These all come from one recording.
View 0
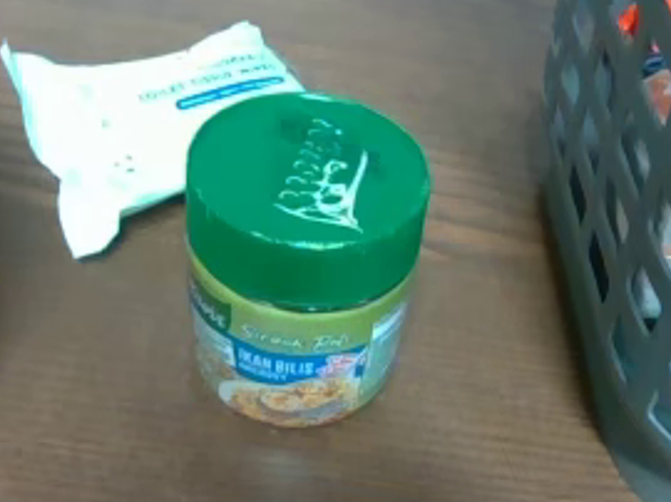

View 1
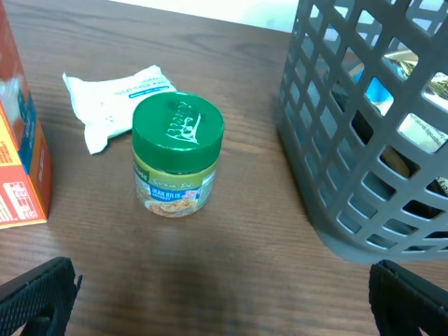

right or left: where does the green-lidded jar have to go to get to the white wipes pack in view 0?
left
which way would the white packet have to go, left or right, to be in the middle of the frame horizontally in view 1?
right
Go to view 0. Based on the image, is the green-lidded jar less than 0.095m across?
yes
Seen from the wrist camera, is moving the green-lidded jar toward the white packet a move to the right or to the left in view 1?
left
